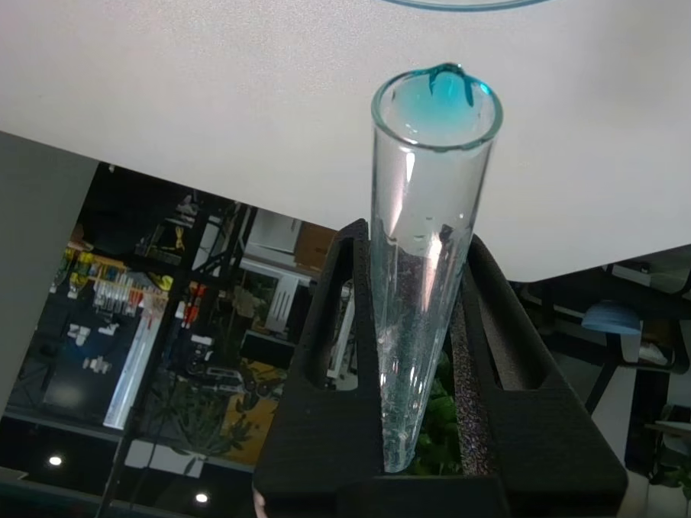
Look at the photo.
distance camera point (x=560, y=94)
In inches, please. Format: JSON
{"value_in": 7.2}
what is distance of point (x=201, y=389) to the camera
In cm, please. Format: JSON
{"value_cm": 309.7}
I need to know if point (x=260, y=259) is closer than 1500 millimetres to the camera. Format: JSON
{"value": false}
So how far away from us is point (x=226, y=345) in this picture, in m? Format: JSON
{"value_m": 2.920}
